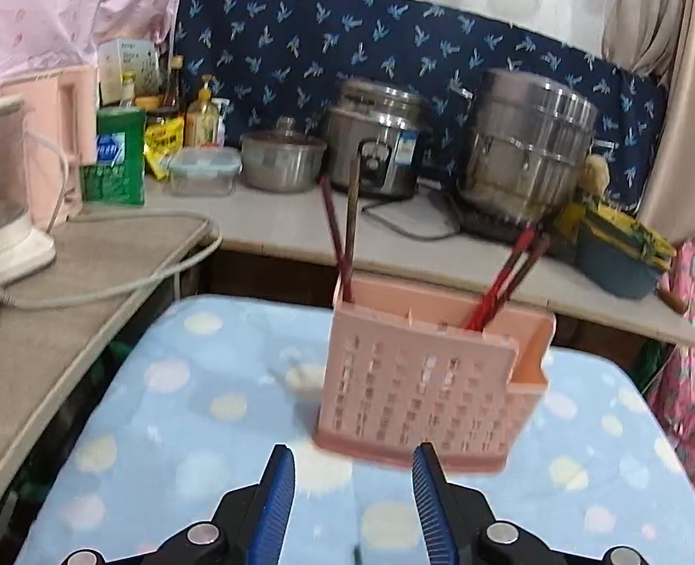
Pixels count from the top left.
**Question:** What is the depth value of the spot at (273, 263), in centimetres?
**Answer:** The camera is 70.4 centimetres from the spot at (273, 263).

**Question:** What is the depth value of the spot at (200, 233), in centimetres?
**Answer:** The camera is 57.7 centimetres from the spot at (200, 233).

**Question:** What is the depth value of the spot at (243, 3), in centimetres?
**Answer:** The camera is 95.0 centimetres from the spot at (243, 3).

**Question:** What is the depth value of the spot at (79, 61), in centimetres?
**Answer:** The camera is 67.5 centimetres from the spot at (79, 61).

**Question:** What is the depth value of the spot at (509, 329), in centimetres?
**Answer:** The camera is 34.6 centimetres from the spot at (509, 329).

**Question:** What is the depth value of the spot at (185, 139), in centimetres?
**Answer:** The camera is 94.8 centimetres from the spot at (185, 139).

